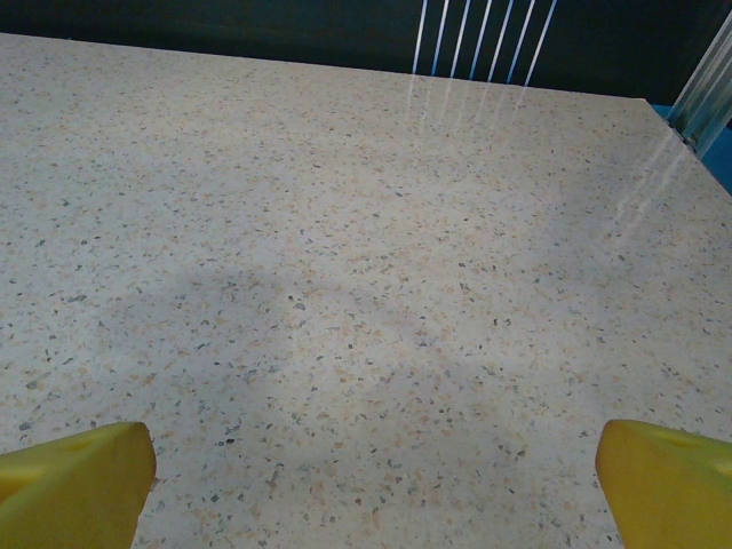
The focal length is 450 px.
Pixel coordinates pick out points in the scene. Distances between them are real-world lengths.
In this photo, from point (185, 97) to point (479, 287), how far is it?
26.4cm

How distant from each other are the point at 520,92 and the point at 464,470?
35.3 centimetres

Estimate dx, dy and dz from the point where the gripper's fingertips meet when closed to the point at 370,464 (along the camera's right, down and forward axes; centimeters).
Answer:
(-0.1, 3.4, 7.2)

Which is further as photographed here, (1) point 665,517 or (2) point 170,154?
(2) point 170,154

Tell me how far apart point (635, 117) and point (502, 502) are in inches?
14.63

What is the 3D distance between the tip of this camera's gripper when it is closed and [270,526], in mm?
80

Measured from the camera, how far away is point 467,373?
19.6 cm

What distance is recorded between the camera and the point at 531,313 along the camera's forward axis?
22.3 cm

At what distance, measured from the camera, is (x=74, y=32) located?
1.357 feet

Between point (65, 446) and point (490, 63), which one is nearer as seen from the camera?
point (65, 446)

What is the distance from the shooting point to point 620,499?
0.284 feet

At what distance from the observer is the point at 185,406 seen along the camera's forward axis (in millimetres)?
174

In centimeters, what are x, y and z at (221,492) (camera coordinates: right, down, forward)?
(-5.1, 7.4, 15.4)

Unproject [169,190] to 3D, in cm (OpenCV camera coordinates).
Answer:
(-11.6, -5.2, 26.2)

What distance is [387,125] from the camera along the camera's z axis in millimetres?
338

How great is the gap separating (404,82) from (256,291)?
0.265 meters

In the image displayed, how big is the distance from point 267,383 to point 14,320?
11.5 centimetres

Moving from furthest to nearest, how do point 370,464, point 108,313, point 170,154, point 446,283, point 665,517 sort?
point 170,154 > point 446,283 > point 108,313 > point 370,464 > point 665,517

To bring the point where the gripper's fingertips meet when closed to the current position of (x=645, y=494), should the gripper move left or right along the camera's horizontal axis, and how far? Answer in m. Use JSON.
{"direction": "right", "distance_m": 0.048}

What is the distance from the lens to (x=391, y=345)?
0.663 ft

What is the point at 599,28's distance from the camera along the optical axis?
396 millimetres

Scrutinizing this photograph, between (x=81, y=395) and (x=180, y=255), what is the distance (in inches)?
3.18

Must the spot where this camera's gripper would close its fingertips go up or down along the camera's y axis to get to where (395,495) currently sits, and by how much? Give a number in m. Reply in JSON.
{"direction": "down", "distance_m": 0.042}

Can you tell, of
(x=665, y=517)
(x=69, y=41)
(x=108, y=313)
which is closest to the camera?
(x=665, y=517)

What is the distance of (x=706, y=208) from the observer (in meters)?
0.302

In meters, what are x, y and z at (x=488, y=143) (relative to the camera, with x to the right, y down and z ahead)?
(0.091, -0.101, 0.334)
